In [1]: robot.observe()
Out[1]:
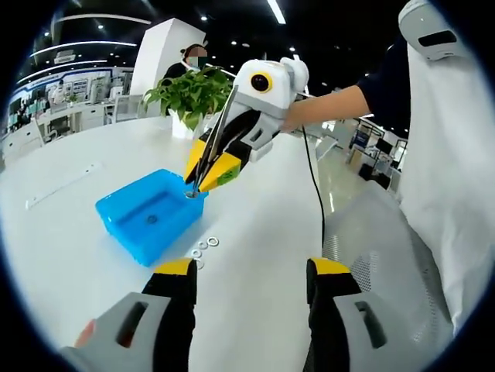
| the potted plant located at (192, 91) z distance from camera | 499mm |
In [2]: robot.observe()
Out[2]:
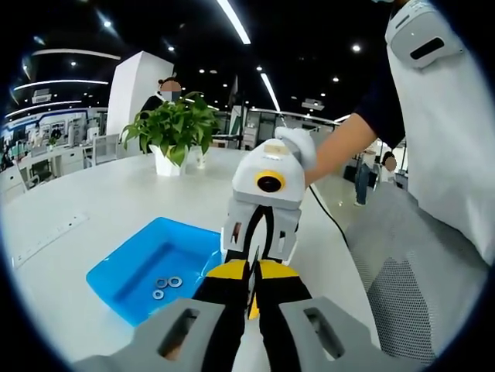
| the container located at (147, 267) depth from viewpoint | 182mm |
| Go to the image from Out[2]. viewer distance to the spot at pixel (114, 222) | 258mm |
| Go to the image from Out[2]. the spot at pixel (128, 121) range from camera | 2196mm |
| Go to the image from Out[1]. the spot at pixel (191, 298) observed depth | 72mm |
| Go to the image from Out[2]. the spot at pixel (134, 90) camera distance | 2055mm |
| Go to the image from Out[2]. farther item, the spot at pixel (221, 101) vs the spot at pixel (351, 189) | The spot at pixel (221, 101) |
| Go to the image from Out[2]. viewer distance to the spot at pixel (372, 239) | 250mm |
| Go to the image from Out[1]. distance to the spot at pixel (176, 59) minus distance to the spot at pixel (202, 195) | 2036mm |
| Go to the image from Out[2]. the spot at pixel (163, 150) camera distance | 490mm |
